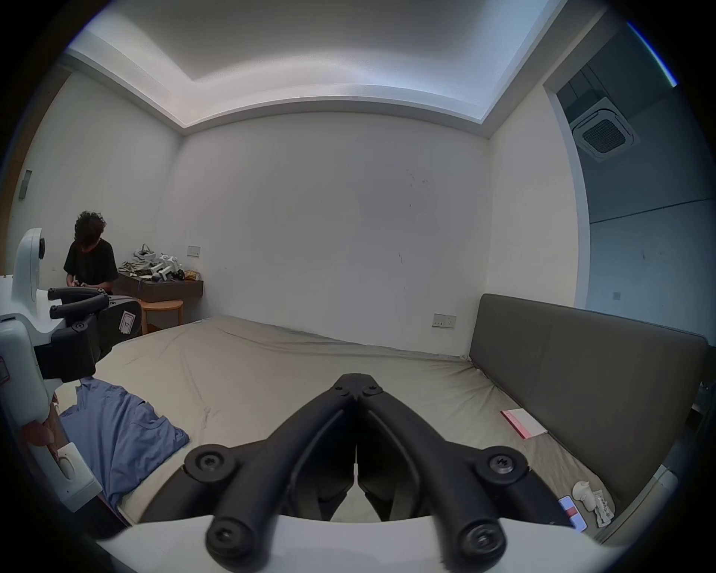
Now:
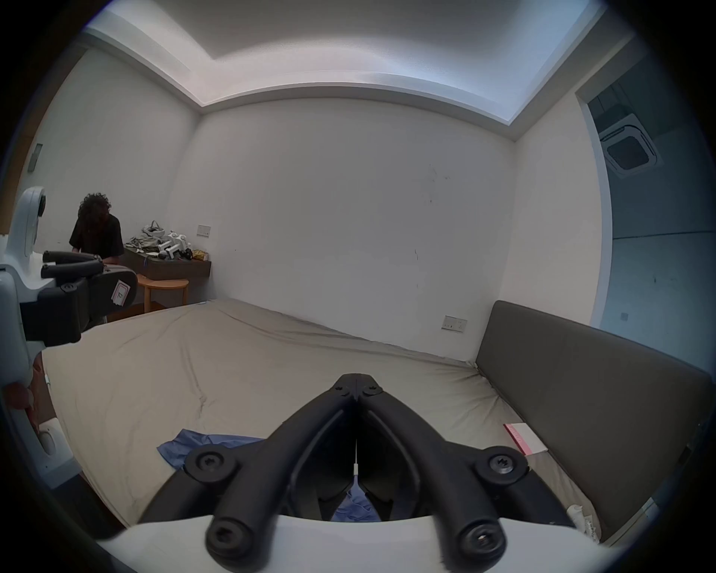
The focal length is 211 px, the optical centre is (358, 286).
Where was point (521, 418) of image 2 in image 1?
[518, 404]
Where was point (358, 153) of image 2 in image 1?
[337, 165]
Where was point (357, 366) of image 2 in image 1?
[355, 367]
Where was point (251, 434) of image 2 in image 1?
[256, 438]
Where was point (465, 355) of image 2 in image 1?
[458, 350]
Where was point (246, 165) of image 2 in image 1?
[230, 183]
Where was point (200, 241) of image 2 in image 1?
[191, 262]
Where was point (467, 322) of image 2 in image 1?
[456, 317]
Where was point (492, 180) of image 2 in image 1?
[469, 179]
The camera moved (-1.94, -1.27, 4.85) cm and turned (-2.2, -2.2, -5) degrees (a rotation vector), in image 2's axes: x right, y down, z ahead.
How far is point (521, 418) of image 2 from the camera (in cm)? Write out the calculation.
In image 1: (518, 404)
Lens distortion: too large to triangulate
Depth ≈ 67.1 cm
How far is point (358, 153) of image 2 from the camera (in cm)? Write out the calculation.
In image 1: (337, 165)
Lens distortion: too large to triangulate
Depth ≈ 135.7 cm
